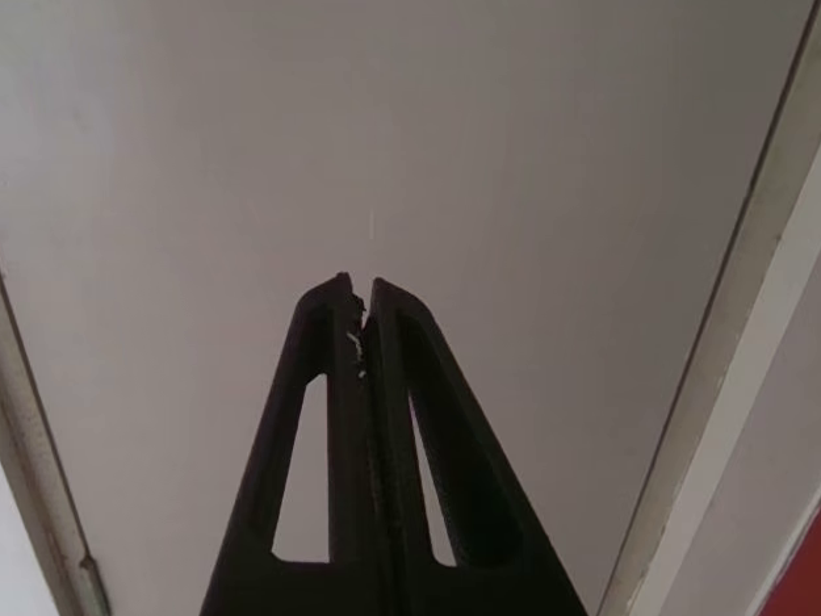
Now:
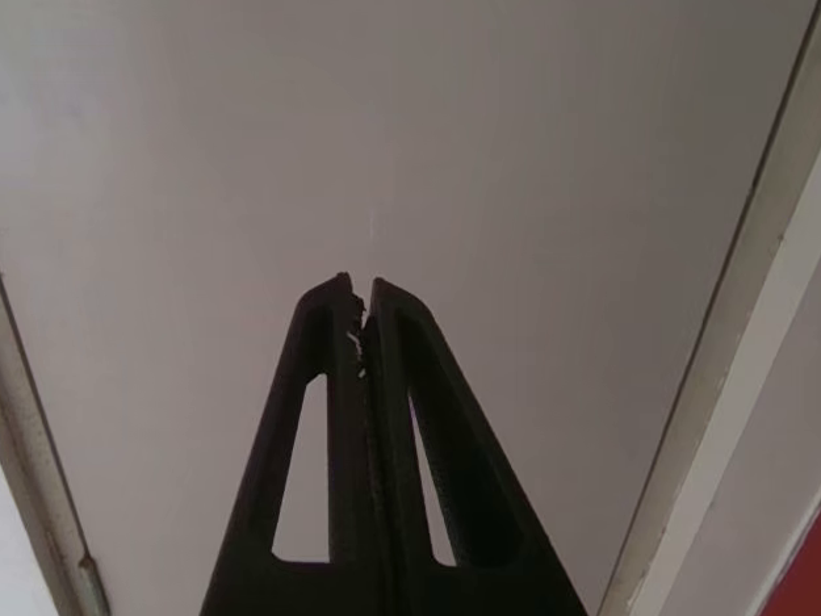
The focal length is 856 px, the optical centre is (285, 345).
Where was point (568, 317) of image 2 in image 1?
[567, 316]
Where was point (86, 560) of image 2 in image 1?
[86, 560]
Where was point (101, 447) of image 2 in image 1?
[102, 447]
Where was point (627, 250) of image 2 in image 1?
[626, 249]
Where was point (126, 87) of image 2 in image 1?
[127, 88]
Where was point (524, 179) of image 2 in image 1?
[523, 179]
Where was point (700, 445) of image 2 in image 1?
[699, 445]
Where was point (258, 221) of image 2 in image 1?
[258, 221]
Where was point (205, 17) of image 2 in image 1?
[205, 18]
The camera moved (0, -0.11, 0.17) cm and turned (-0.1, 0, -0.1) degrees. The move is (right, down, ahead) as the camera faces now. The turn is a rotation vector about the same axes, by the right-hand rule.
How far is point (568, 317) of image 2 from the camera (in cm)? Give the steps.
In image 1: (567, 316)
Lens distortion: small
Corrected for the turn = (567, 316) rotated by (0.1, 0, 0.1) degrees = (567, 315)
Shift in y = 315 − 317 = -2 px, too small to triangulate
Depth ≈ 61.1 cm
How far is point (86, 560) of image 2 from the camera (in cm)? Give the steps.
In image 1: (86, 560)
Lens distortion: small
Corrected for the turn = (86, 560) rotated by (0.1, 0, 0.1) degrees = (86, 558)
Shift in y = 558 − 560 = -2 px, too small to triangulate
Depth ≈ 80.1 cm
